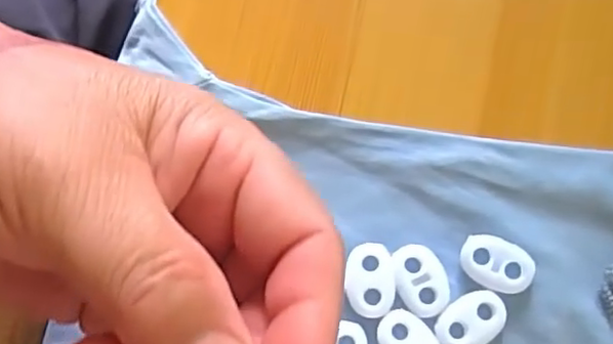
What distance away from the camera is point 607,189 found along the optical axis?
20.1cm

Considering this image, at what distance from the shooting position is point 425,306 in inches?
7.68

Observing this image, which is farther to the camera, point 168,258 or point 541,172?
point 541,172

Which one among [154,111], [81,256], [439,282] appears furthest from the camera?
[439,282]

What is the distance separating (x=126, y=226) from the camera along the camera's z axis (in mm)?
128

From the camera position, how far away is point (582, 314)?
19.4 cm

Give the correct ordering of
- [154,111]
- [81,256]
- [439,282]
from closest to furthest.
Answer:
[81,256], [154,111], [439,282]

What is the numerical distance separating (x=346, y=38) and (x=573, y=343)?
226 millimetres

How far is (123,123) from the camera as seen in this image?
14.1 cm

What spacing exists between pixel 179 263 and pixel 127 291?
0.036 ft

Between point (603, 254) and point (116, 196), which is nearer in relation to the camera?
point (116, 196)

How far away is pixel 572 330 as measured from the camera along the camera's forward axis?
7.61 inches

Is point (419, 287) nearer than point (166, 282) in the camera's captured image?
No

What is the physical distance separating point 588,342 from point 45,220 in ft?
0.512

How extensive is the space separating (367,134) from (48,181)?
0.109m

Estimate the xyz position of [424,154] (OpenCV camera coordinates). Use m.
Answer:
(0.038, -0.006, 0.207)

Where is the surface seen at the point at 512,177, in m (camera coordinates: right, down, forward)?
(0.064, 0.002, 0.202)

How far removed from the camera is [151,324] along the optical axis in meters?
0.125

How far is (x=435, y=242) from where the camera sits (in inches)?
8.04

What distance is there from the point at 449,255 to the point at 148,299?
109mm

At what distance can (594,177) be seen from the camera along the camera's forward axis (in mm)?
201

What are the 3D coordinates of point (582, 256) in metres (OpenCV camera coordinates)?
(0.085, 0.026, 0.197)

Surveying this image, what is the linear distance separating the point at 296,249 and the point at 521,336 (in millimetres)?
91
